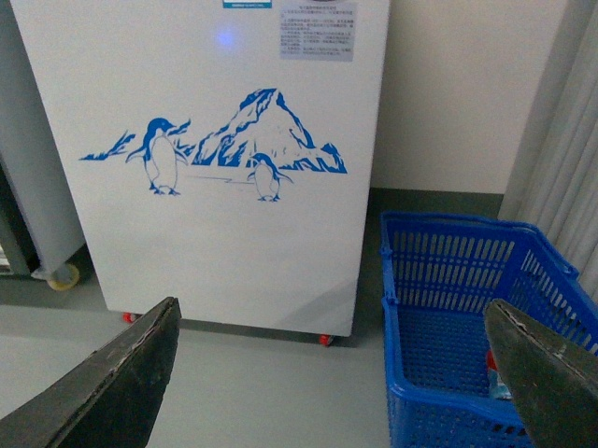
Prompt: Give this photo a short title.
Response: Penguin cabinet and wire basket

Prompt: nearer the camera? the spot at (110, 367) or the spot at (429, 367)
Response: The spot at (110, 367).

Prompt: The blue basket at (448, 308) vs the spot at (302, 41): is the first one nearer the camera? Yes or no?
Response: No.

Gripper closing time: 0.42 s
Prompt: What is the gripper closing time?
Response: The gripper closing time is 0.42 s.

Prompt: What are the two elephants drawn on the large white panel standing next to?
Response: The animals drawn on the panel are penguins, not elephants, and they are next to mountains.

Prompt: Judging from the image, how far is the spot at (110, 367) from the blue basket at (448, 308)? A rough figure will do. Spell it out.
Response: Ninety-two centimetres.

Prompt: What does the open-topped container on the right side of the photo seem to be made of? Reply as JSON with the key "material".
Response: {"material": "wire"}

